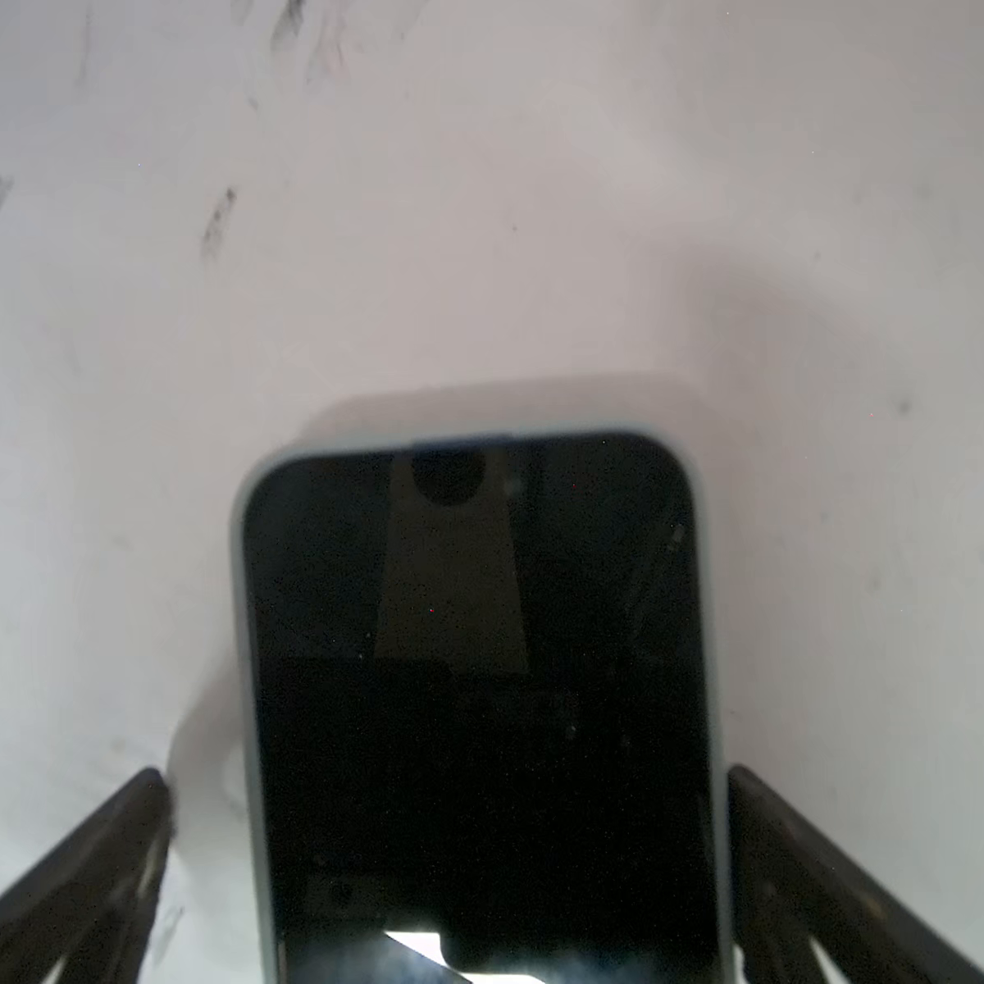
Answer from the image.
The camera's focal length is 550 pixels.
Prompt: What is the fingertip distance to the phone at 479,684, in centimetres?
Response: ~2.4 cm

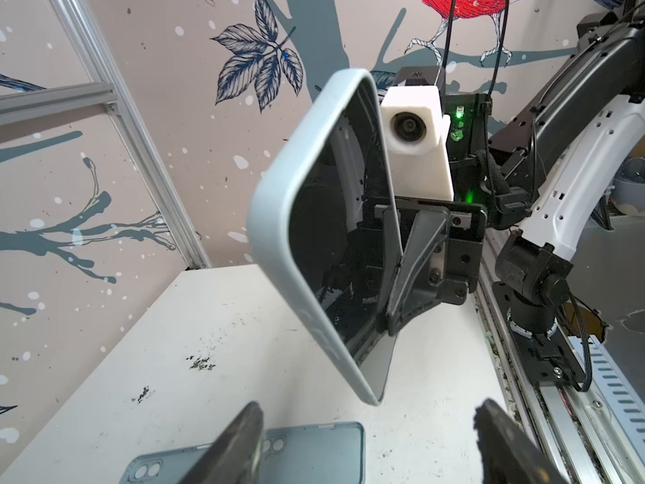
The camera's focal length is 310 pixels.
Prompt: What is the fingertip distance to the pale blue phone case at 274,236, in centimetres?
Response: ~6.2 cm

